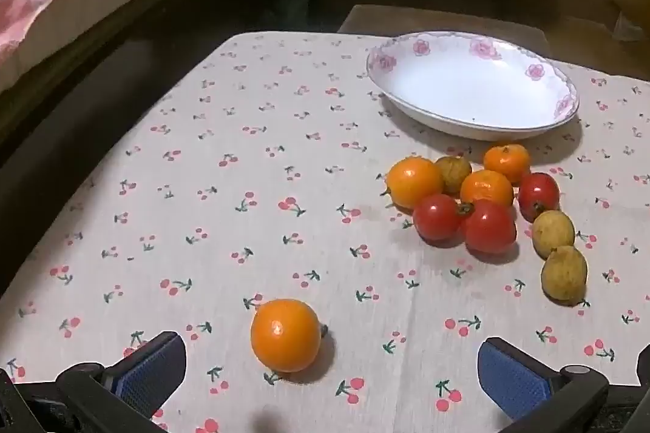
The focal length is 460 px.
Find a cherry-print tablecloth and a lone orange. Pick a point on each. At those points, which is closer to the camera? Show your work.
Cherry-print tablecloth: at (226, 216), depth ≈ 28.4 cm
Lone orange: at (285, 335), depth ≈ 19.6 cm
Comparison: 19.6 < 28.4
Closer: lone orange
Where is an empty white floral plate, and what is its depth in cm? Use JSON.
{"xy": [549, 83], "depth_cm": 36.9}
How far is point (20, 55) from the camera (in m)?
0.247
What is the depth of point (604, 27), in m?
1.274
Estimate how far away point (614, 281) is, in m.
0.244
